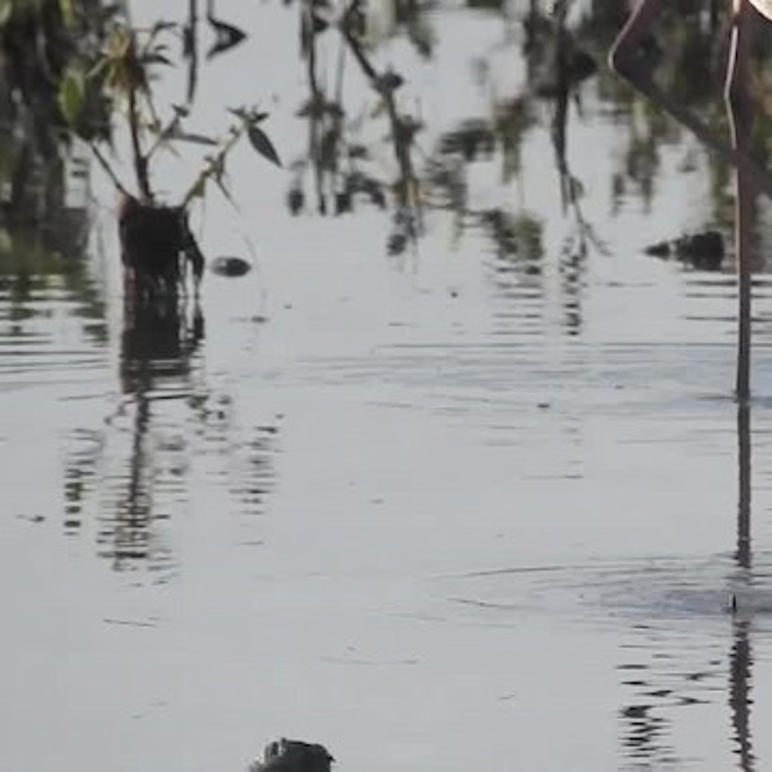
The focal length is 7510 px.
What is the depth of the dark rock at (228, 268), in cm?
2201.6
